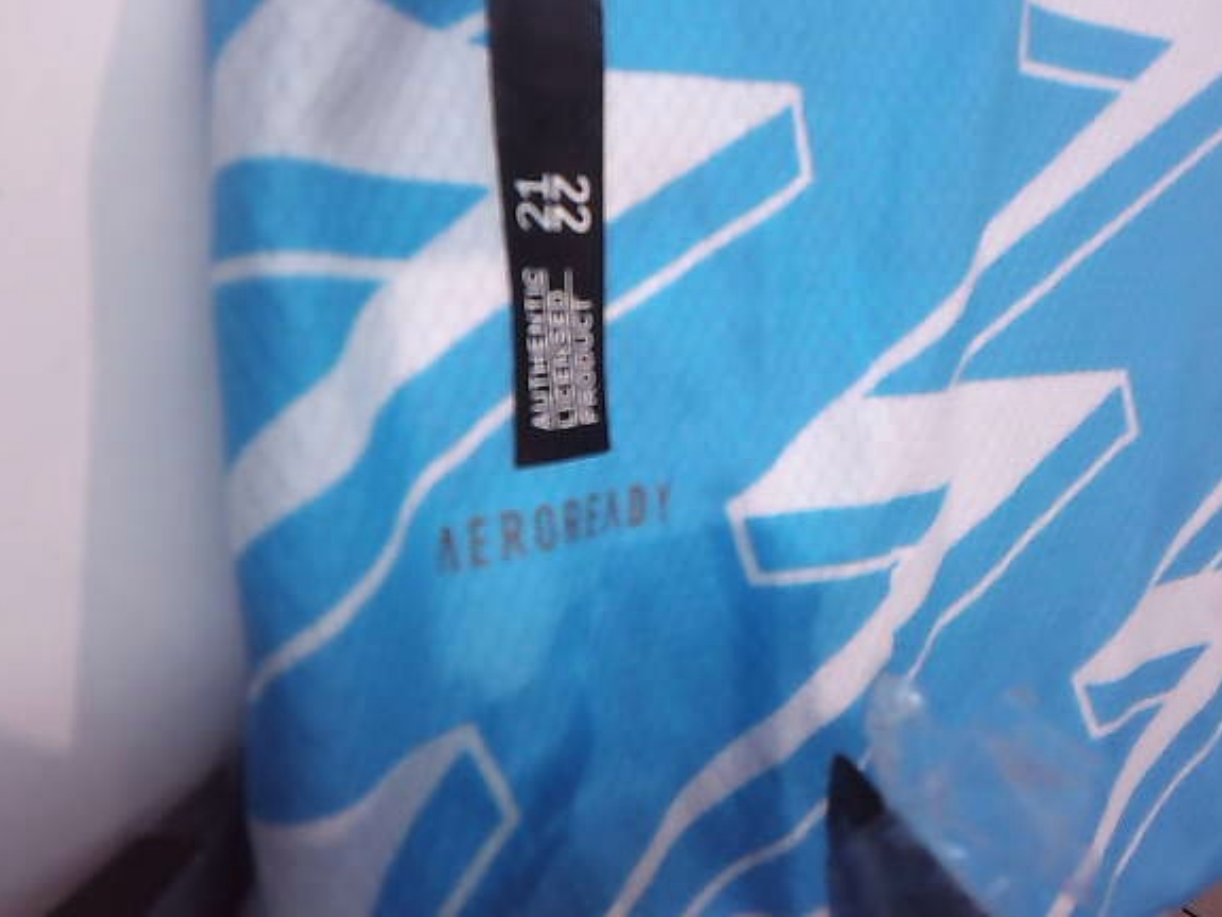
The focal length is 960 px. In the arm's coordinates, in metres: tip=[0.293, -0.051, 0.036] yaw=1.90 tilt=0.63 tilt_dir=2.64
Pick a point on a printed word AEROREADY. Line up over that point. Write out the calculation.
Printed word AEROREADY: at (556, 529)
Where the gripper would land: (478, 741)
Error right in the picture ≈ 0.010 m
Error up in the picture ≈ 0.022 m
Picture right, in the arm's axes = (cos(yaw), sin(yaw)) = (cos(1.90), sin(1.90)) = (-0.323, 0.946)
Picture up, in the arm's axes = (-sin(yaw), cos(yaw)) = (-0.946, -0.323)
Move = error right × picture right + error up × picture up = 0.010 × (-0.323, 0.946) + 0.022 × (-0.946, -0.323) = (-0.024, 0.002) m
Goal = tip + move = (0.293, -0.051) + (-0.024, 0.002) = (0.269, -0.049) m
Length of the move = √((-0.024)² + 0.002²) = 0.024 m
Lined up before moving (within 0.02 m)? 0.024 ≥ 0.02, so no
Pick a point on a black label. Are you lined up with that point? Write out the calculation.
Black label: at (548, 219)
Where the gripper would land: (478, 741)
Error right in the picture ≈ 0.007 m
Error up in the picture ≈ 0.057 m
Picture right, in the arm's axes = (cos(yaw), sin(yaw)) = (cos(1.90), sin(1.90)) = (-0.323, 0.946)
Picture up, in the arm's axes = (-sin(yaw), cos(yaw)) = (-0.946, -0.323)
Move = error right × picture right + error up × picture up = 0.007 × (-0.323, 0.946) + 0.057 × (-0.946, -0.323) = (-0.056, -0.012) m
Goal = tip + move = (0.293, -0.051) + (-0.056, -0.012) = (0.237, -0.063) m
Length of the move = √((-0.056)² + (-0.012)²) = 0.057 m
Lined up (within 0.02 m)? 0.057 ≥ 0.02, so no
